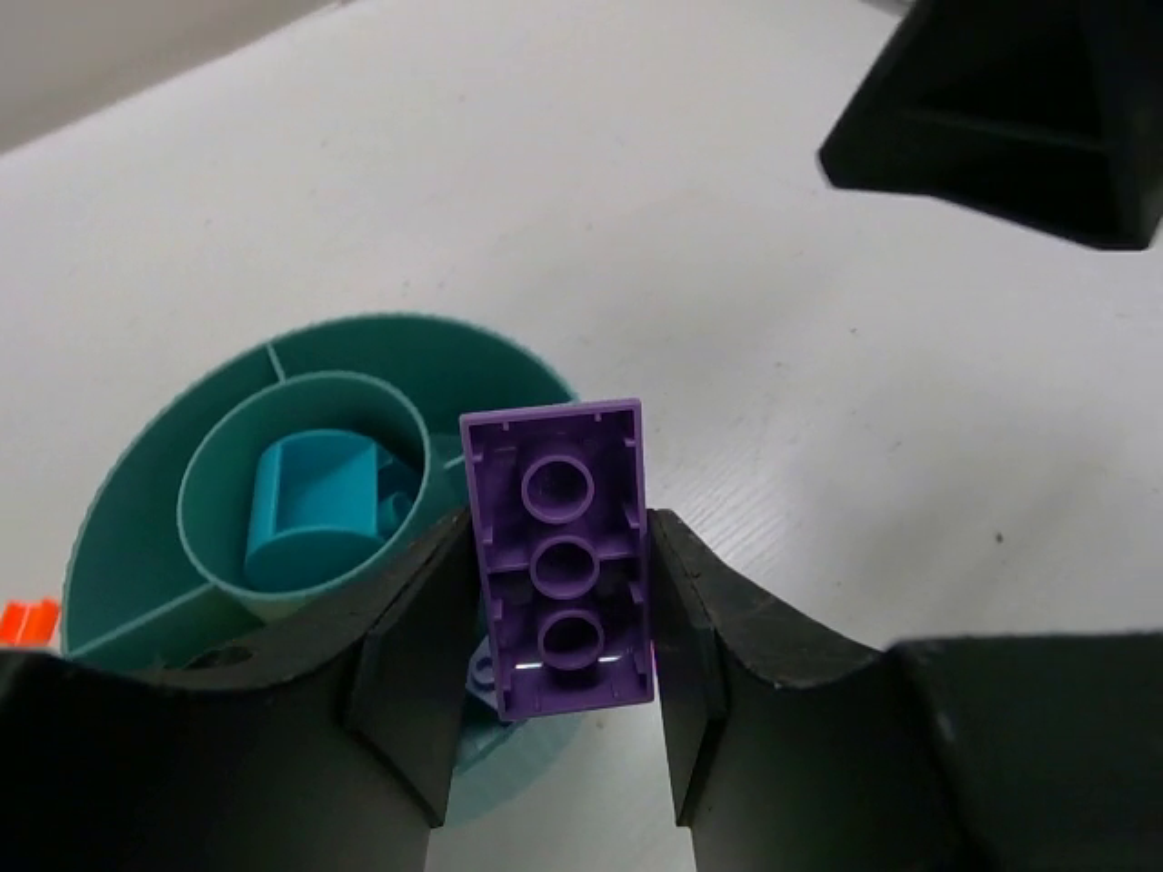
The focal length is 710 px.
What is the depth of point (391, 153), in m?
0.434
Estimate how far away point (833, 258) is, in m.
0.358
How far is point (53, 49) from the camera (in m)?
0.468
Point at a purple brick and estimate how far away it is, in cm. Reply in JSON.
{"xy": [555, 471], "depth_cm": 14.0}
